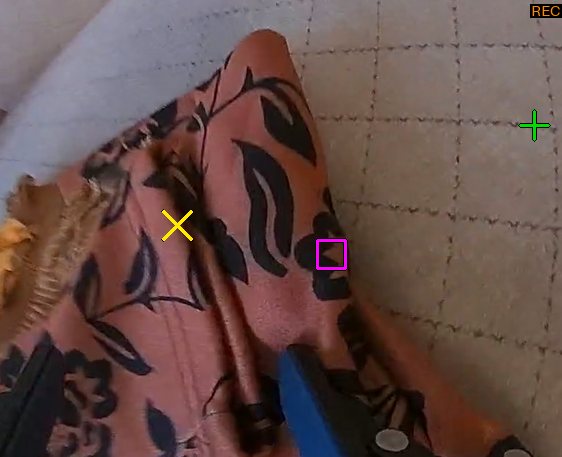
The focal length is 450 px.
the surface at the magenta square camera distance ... 12 centimeters
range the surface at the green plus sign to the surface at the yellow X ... 12 centimeters
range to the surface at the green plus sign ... 13 centimeters
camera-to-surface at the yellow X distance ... 13 centimeters
